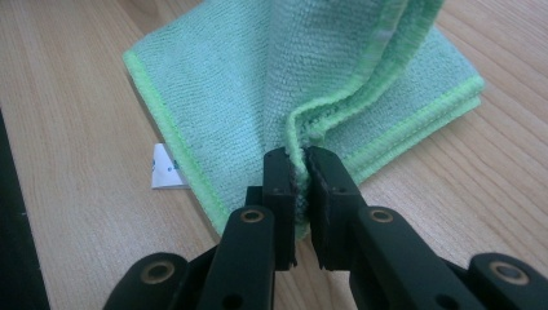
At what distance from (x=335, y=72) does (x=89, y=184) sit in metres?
0.118

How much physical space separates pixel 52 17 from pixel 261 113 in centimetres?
17.5

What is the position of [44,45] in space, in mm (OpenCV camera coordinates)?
(-140, -67, 171)

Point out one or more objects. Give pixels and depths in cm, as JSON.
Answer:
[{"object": "cloth", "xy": [246, 83], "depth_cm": 11.3}, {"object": "small white label", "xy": [164, 168], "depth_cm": 12.7}]

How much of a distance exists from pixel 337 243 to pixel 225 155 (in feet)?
0.166

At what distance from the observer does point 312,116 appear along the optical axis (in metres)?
0.096

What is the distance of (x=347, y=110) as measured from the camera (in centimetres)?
9.6

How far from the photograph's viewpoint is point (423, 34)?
8.7 centimetres

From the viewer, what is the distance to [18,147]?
14.0cm

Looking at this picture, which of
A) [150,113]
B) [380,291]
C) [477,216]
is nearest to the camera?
[380,291]

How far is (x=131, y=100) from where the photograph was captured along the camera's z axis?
0.481 ft

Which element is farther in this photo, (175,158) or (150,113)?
(150,113)

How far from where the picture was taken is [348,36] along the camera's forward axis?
0.088 meters

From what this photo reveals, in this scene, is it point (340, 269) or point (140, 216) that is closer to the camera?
point (340, 269)

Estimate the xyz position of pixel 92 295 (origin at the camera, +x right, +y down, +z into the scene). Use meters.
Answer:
(-0.070, 0.054, 0.108)

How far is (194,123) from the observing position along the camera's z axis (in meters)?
0.112

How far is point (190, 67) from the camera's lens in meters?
0.136

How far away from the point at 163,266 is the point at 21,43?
201 mm
